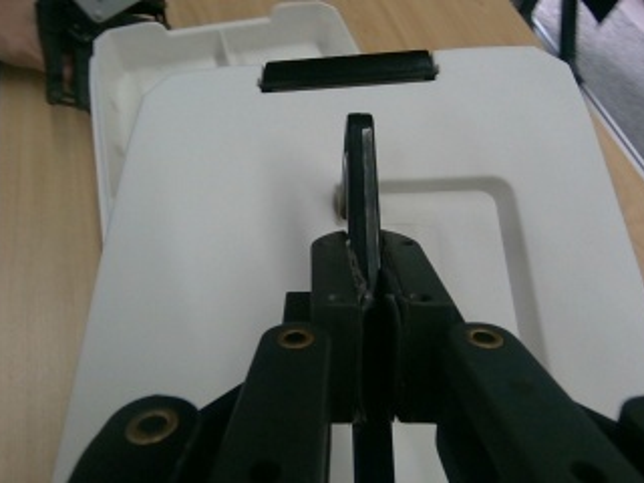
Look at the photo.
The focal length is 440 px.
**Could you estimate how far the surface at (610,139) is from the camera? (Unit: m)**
0.452

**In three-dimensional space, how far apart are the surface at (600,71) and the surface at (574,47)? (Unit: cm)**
14.9

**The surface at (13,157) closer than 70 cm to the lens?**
Yes

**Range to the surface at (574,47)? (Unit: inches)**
50.9

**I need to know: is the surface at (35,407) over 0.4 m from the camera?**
No

